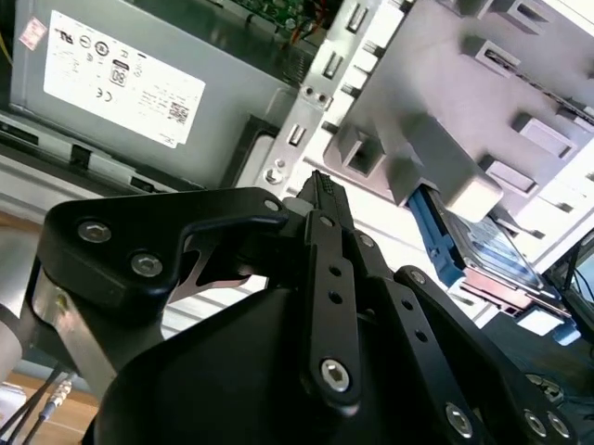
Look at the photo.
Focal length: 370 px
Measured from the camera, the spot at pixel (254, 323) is 7.9cm away.
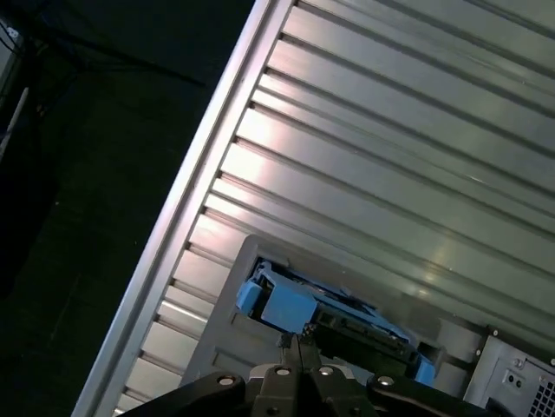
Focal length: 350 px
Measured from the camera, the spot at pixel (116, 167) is 117.3cm away.
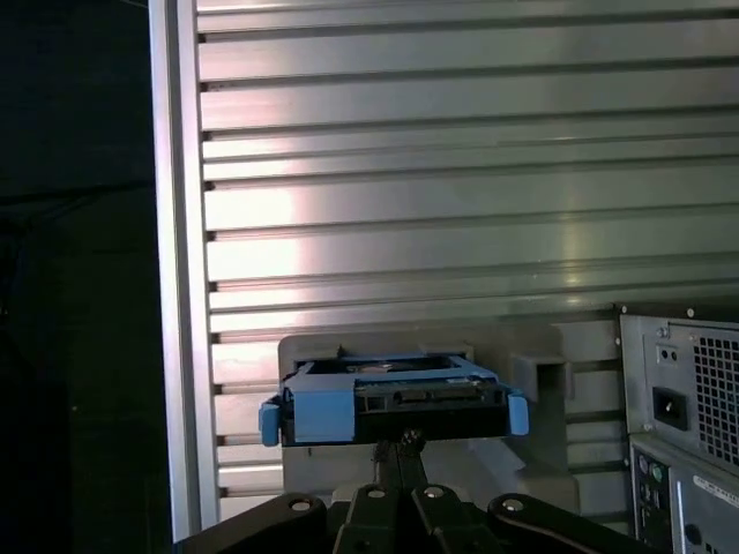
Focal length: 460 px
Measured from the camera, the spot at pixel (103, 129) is 120.1cm away.
